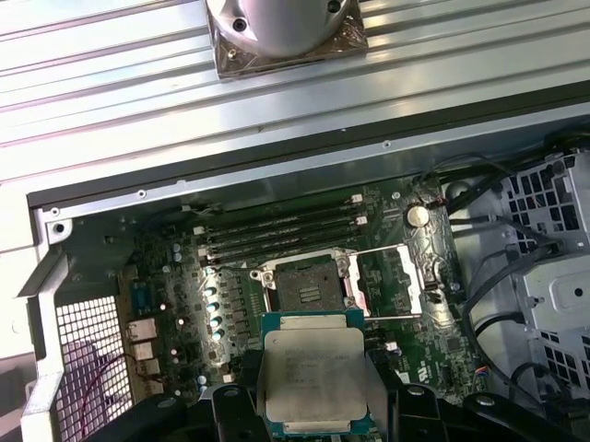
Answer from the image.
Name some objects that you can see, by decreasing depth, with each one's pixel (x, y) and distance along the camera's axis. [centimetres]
green computer motherboard: [206, 280]; 34.4 cm
black cable: [516, 317]; 34.3 cm
silver round metal device: [418, 216]; 34.2 cm
silver round metal device: [269, 29]; 33.6 cm
black cable: [525, 230]; 32.6 cm
black cable: [517, 373]; 32.0 cm
black cable: [530, 159]; 31.4 cm
black cable: [564, 142]; 28.3 cm

